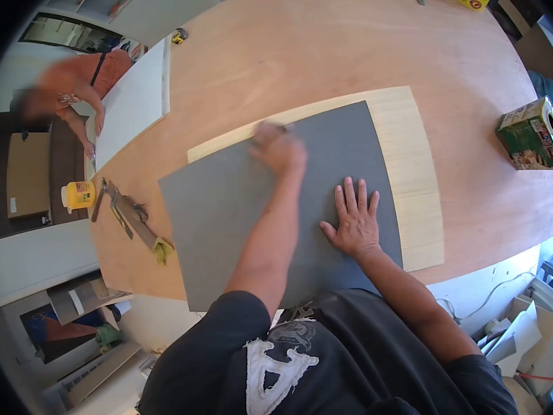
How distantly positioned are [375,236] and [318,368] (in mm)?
353

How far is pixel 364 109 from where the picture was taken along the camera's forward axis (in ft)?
1.45

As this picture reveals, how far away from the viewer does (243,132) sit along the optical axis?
54.8cm

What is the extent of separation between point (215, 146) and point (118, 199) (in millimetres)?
613

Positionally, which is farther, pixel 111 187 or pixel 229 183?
pixel 111 187

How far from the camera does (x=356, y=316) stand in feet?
0.89

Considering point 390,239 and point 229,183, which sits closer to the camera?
point 390,239

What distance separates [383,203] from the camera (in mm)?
465

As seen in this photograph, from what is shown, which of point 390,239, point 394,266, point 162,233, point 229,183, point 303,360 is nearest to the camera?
point 303,360

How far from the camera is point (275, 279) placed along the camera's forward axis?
1.092ft

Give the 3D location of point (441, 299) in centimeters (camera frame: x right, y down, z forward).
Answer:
(119.2, 66.6, 108.7)

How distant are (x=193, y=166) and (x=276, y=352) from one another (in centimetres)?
57.6

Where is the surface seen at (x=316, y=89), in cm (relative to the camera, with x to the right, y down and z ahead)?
(10.3, -31.5, 49.8)

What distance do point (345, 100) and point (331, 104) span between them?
0.123ft

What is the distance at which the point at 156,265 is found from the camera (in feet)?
2.47

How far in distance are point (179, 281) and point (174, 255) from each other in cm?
10.8

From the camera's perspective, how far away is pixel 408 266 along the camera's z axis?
0.45m

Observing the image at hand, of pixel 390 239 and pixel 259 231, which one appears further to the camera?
pixel 390 239

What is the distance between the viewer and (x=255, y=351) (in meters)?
0.18

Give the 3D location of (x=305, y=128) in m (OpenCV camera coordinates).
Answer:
(0.068, -0.192, 0.485)

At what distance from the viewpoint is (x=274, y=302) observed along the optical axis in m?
0.31

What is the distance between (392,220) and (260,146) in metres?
0.38

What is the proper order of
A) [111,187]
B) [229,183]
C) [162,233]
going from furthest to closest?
[111,187] > [162,233] > [229,183]
